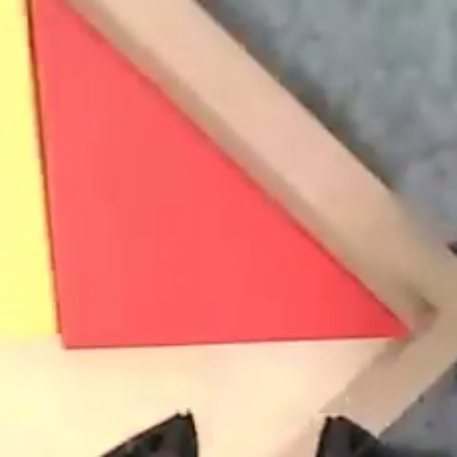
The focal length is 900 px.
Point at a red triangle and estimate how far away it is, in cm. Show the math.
Position in the image: (173, 251)
Opposite edges: (60, 320), (221, 151)
Size in the image = √((221 - 60)² + (320 - 151)²) = 233 px
Physical size ≈ 4.5 cm
Distance from the camera = focal length × physical size / size in the image = 900 × 4.5 / 233 = 17.4 cm
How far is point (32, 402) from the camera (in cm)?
19.2
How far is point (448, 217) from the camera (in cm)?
18.2
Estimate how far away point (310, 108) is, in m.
0.178
